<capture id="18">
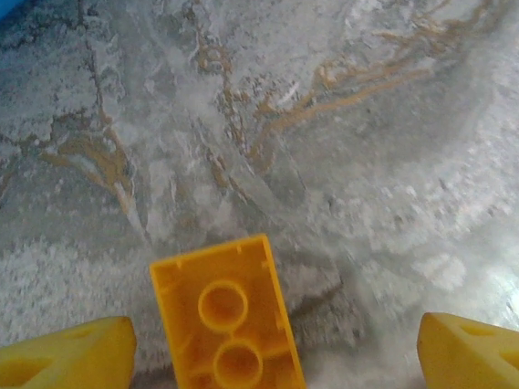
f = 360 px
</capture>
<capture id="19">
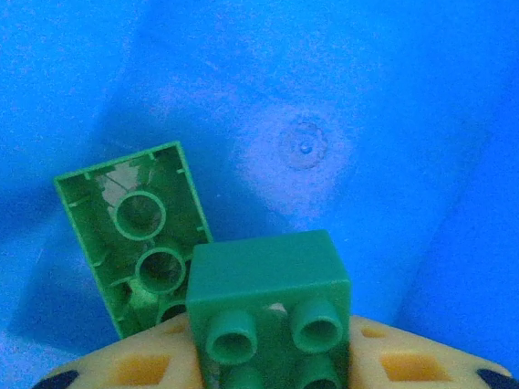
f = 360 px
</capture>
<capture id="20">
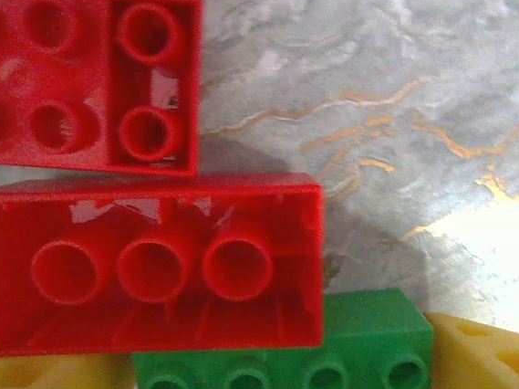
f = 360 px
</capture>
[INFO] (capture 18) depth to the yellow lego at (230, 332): 9.5 cm.
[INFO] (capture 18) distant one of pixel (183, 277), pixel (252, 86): Pixel (252, 86).
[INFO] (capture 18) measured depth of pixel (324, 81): 11.8 cm.
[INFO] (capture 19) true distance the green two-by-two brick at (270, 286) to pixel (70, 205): 5.9 cm.
